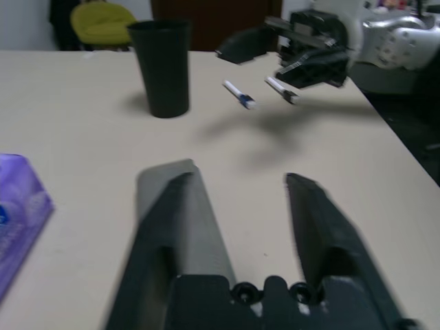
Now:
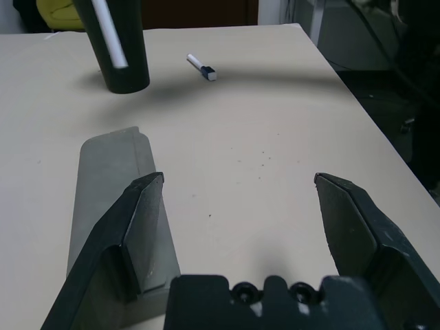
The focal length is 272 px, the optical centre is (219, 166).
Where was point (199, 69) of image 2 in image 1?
[237, 96]
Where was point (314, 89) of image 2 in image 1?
[353, 123]
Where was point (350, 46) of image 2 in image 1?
[371, 69]
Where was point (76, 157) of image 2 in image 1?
[129, 183]
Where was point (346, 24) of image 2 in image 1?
hidden
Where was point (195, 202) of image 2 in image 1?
[250, 238]
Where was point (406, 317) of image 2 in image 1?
on the gripper
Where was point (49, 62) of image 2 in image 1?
[91, 82]
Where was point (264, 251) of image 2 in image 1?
hidden
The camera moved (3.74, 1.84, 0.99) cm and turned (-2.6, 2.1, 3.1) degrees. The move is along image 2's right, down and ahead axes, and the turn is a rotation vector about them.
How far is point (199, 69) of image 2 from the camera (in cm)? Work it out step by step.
In image 1: (237, 96)
Lens distortion: small
With the camera's turn undone = (237, 96) rotated by (2.6, -2.1, -3.1) degrees = (223, 82)
Shift in x = 223 − 199 = 24 px
Pixels from centre = 223 − 219 = 4 px
Depth = (focal length × move right − pixels from centre × move ahead) / shift = (272 × 3.74 − 4 × 0.99) / 24 = (1017.28 − 3.96) / 24 = 1013.32 / 24 = 42.2 cm
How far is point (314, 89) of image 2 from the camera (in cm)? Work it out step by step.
In image 1: (353, 123)
Lens distortion: small
With the camera's turn undone = (353, 123) rotated by (2.6, -2.1, -3.1) degrees = (339, 104)
Shift in x = 339 − 314 = 25 px
Pixels from centre = 339 − 219 = 120 px
Depth = (focal length × move right − pixels from centre × move ahead) / shift = (272 × 3.74 − 120 × 0.99) / 25 = (1017.28 − 118.8) / 25 = 898.48 / 25 = 35.9 cm
